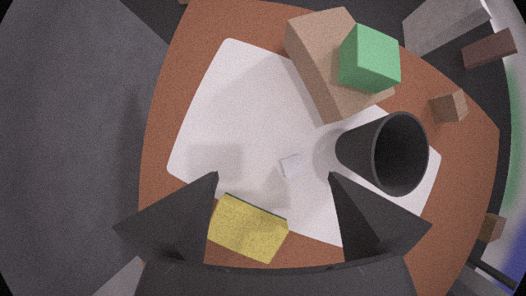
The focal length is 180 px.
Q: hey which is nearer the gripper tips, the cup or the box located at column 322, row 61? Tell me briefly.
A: The answer is the box.
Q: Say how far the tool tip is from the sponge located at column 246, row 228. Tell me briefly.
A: 13.5 cm in a straight line.
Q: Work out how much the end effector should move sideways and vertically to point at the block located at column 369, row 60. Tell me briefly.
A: Roughly 8.2 cm right and 7.1 cm up.
